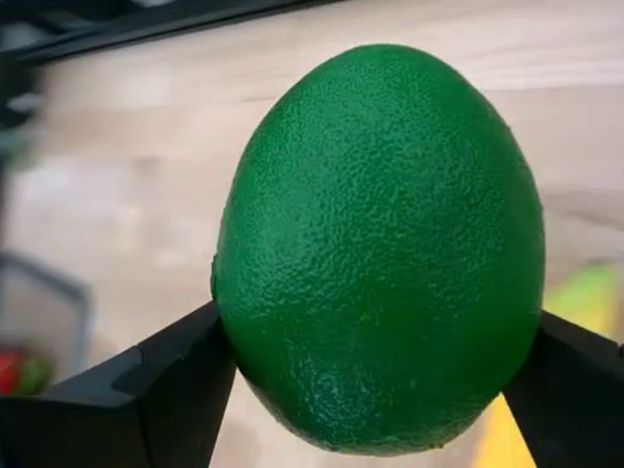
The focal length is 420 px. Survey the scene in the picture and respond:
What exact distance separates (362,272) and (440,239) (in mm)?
13

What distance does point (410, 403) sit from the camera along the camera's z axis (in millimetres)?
70

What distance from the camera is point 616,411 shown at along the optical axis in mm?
61

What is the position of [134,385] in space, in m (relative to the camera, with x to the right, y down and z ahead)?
(-0.026, 0.022, 0.061)

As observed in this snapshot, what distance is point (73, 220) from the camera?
477mm

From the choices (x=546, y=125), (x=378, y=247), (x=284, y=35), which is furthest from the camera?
(x=284, y=35)

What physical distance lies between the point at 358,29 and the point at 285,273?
9.43 inches

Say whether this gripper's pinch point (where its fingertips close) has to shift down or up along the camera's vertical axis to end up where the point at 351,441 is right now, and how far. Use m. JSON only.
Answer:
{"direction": "down", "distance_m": 0.019}

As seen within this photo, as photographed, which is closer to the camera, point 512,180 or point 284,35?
point 512,180

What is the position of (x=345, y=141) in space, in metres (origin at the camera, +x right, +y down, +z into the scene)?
(0.005, -0.015, 0.067)

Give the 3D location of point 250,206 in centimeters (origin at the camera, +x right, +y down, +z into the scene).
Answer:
(-1.1, -0.5, 7.5)

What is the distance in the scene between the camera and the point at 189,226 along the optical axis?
0.352m

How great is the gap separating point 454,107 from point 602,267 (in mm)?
155

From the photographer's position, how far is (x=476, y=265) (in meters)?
0.066

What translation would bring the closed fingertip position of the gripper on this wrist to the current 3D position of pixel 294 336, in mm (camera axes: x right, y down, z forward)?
(-15, -2, -37)

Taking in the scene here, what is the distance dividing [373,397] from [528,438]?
0.039 metres

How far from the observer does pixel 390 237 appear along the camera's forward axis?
0.065 m

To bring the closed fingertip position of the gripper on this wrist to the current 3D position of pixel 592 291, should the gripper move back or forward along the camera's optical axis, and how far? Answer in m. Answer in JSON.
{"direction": "forward", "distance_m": 0.059}

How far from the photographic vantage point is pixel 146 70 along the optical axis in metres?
0.409

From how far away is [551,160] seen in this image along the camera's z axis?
194 millimetres

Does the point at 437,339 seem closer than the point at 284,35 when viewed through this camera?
Yes

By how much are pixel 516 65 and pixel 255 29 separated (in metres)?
0.199

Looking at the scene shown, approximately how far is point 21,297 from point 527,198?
64.0cm

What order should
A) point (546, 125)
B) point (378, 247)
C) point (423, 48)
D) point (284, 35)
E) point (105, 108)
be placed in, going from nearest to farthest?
point (378, 247), point (546, 125), point (423, 48), point (284, 35), point (105, 108)

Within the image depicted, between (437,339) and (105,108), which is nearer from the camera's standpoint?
(437,339)

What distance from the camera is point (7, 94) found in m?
0.523

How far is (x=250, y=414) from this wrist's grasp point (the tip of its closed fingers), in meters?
0.222
